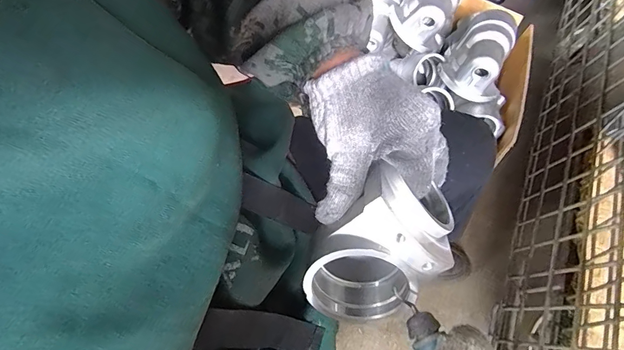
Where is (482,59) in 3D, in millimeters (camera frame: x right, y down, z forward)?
(251, -170, 543)

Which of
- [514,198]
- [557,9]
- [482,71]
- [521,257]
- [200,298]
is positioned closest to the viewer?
[200,298]

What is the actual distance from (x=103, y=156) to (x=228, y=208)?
0.10 m

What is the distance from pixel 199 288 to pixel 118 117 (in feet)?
0.37

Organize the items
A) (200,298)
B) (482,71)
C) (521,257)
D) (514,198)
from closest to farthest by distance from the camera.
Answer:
(200,298)
(482,71)
(521,257)
(514,198)

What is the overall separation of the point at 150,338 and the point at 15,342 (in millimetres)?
61

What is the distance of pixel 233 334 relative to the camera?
31.4cm

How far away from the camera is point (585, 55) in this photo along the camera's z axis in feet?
2.41

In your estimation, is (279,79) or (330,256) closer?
(330,256)

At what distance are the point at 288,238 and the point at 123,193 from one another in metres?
0.21

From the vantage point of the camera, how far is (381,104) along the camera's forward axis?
0.23 meters

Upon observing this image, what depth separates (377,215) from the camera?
8.86 inches

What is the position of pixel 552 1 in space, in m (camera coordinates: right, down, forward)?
(0.802, -0.577, 1.226)

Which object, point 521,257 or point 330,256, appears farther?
point 521,257

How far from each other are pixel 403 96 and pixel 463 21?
532mm

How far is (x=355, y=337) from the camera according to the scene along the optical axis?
77.9 centimetres

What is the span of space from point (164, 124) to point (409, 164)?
143 mm

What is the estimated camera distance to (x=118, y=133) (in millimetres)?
160

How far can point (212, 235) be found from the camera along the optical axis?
0.23 meters

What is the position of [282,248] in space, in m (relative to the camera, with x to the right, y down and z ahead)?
(-0.028, 0.069, 0.354)

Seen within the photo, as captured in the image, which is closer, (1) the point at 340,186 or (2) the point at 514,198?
(1) the point at 340,186

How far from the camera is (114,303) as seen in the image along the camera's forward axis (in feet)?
0.59

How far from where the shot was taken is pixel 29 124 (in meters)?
0.12
